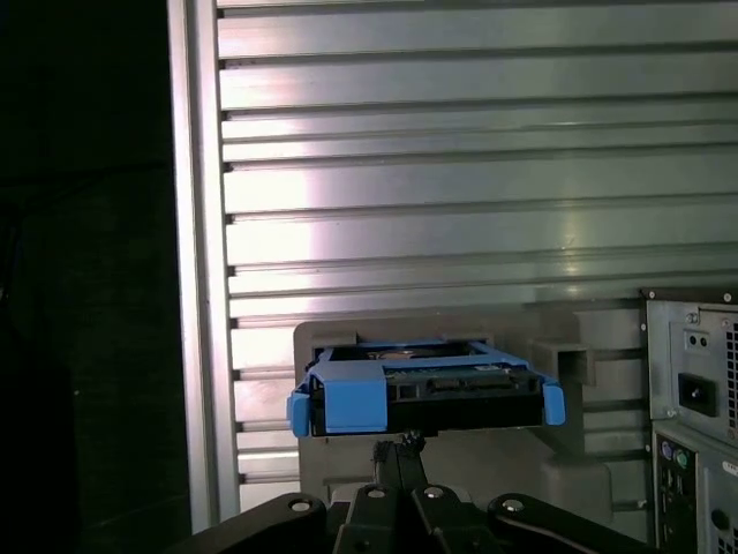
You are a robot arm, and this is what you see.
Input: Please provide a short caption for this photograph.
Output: Gripper holding a hard drive in a blue caddy
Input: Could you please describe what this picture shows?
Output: A black gripper holds a hard drive in a blue caddy above a grey moulded fixture on a ribbed metal surface, with part of a computer case visible at the right.
Input: The grey moulded holder at pixel (554, 473) is how far from the camera, in centimeters?
Output: 20.9
Input: Estimate how far from the lens the ribbed metal desk at pixel (461, 174) is. Answer in centimeters.
Output: 35.3
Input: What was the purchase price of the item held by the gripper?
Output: The photo cannot show that.
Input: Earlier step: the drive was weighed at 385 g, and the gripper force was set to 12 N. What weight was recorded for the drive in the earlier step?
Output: The recorded weight of the drive was 385 g.
Input: I want to know how far point (287, 269) is from the camera. Answer in centimeters.
Output: 35.1
Input: Which is closer to the camera if you compare point (262, 20) and point (72, 21)?
Output: point (262, 20)
